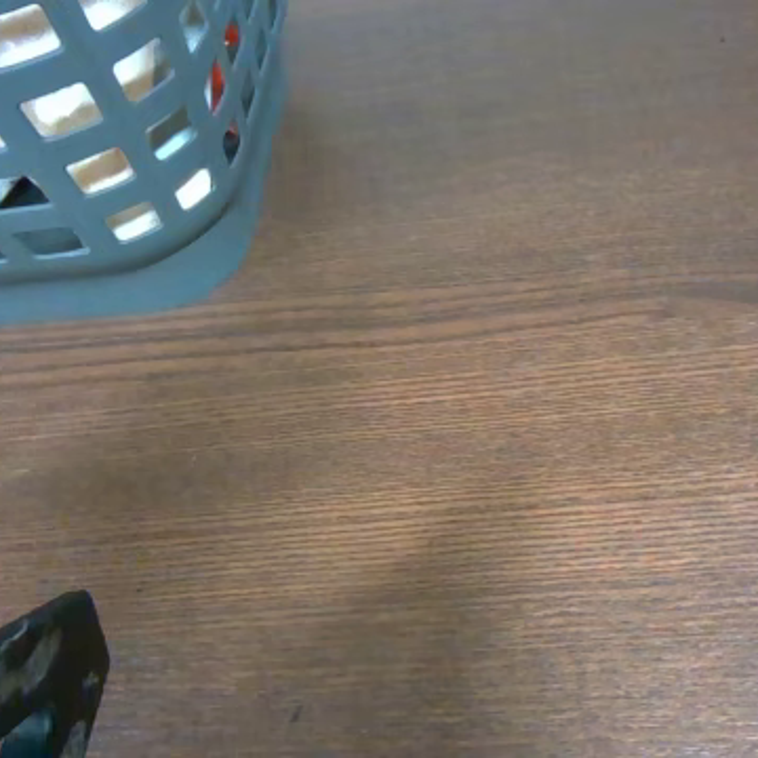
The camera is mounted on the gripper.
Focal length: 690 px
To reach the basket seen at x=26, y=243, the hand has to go left.
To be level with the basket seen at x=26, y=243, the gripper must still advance 178 mm.
